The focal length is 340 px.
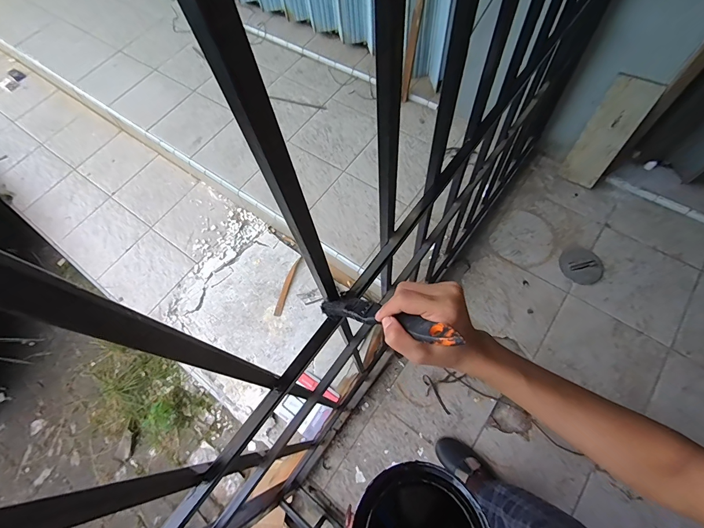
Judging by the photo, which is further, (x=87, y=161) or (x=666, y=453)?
(x=87, y=161)

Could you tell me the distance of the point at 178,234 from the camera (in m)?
1.411

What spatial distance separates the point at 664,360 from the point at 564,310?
280 millimetres

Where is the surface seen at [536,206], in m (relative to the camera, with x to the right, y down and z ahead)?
(0.642, -0.201, 1.193)

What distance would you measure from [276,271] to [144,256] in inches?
22.45

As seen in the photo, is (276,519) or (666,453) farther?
(276,519)

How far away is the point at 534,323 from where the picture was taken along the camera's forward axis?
1032mm

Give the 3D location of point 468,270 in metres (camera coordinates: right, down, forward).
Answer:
(0.380, 0.022, 1.115)

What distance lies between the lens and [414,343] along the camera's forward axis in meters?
0.298

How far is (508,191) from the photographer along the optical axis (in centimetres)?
124.5

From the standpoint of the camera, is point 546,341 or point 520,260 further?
point 520,260

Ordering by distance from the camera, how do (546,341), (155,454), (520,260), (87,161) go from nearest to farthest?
(546,341)
(520,260)
(155,454)
(87,161)

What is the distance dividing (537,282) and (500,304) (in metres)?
0.139

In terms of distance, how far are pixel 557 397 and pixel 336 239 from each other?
939mm

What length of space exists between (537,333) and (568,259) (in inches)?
10.65

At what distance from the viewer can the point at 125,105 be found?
1556mm

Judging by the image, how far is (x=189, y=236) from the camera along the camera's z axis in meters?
1.405

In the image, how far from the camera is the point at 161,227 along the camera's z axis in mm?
1428

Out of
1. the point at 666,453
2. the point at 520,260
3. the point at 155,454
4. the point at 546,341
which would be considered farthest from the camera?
the point at 155,454

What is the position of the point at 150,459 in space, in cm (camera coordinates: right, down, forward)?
(-73.6, 71.4, 124.9)

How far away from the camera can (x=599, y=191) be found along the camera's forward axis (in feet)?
3.860

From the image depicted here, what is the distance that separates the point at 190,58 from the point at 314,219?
43.46 inches

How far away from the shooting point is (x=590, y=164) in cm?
114.0
